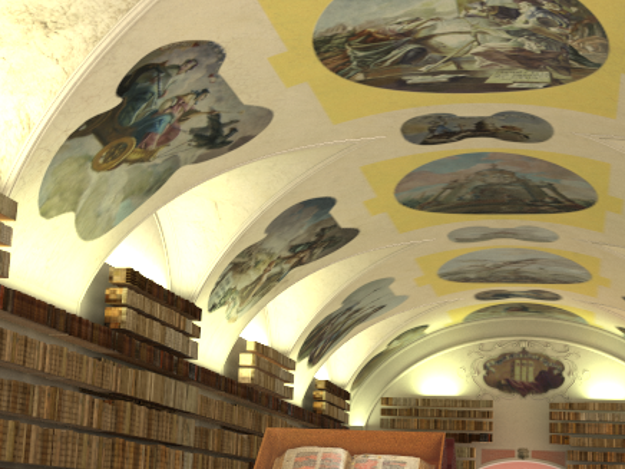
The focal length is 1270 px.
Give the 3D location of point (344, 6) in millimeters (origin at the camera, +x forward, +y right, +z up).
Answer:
(15412, 392, 2768)

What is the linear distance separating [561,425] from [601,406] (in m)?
1.29

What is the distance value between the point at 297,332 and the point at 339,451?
852 inches

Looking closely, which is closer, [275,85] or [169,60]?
[169,60]

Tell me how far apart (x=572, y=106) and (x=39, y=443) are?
8966mm

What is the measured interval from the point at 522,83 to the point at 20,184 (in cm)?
721

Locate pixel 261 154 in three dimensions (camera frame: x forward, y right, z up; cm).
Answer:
(1963, -79, 124)

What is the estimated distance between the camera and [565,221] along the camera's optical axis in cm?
2600

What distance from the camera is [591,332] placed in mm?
38656

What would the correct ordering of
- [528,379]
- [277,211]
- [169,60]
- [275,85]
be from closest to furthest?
[169,60] < [275,85] < [277,211] < [528,379]

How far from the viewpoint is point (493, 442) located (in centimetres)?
3851

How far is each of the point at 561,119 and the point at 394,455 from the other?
1184 centimetres

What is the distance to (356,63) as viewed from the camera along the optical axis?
56.7 feet

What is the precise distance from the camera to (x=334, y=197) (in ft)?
75.7

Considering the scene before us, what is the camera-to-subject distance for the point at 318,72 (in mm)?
17343

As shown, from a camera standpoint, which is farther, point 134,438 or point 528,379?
point 528,379

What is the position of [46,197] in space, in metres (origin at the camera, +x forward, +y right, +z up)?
(16.16, -3.38, 0.47)

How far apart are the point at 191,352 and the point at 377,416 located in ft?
59.9

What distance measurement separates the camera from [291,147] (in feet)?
65.2

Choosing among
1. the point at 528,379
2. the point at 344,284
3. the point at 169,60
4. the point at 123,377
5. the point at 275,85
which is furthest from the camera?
the point at 528,379

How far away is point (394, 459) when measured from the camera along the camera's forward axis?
8422 mm

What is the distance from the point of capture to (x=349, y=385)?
3819 centimetres
